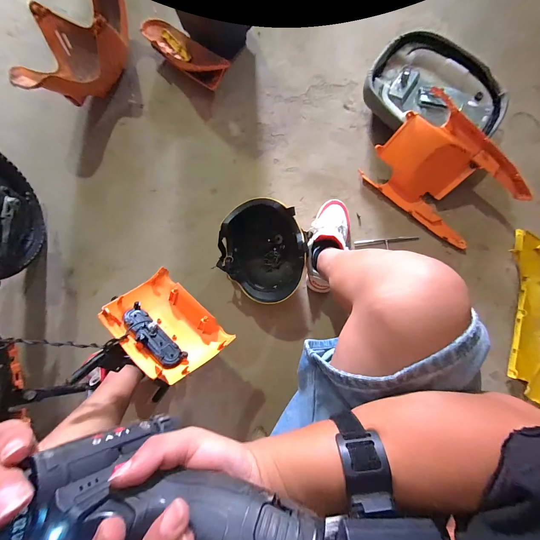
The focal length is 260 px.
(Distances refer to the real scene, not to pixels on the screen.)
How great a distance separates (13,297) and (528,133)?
1.638 meters

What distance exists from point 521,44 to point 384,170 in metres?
0.654

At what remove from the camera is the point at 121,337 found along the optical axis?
490 millimetres

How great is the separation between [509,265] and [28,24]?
6.112 ft

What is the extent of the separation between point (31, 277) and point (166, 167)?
0.555 m

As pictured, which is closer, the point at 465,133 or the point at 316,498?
the point at 316,498

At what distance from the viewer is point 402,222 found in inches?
29.71

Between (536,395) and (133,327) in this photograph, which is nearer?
(133,327)

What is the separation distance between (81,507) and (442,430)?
0.271 meters

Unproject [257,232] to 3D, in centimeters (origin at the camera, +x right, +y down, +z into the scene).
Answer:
(-3.5, -10.2, 69.6)

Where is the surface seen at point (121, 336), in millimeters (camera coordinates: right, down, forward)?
(-285, 127, 490)

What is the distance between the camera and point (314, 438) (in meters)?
0.225

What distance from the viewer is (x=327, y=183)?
0.796 metres

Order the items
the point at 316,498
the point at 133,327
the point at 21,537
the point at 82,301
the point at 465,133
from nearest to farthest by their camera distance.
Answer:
the point at 21,537, the point at 316,498, the point at 133,327, the point at 465,133, the point at 82,301

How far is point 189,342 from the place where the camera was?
2.042 feet

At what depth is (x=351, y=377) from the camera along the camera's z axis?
0.873 feet

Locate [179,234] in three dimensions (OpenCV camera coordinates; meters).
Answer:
(-0.283, -0.111, 0.799)

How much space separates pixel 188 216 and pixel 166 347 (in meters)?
0.439

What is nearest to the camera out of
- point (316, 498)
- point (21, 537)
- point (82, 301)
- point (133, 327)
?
point (21, 537)

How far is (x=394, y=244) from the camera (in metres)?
0.747

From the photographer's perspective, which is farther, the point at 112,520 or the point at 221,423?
the point at 221,423

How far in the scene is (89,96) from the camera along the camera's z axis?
0.825 meters

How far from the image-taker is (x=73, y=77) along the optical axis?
2.842 ft
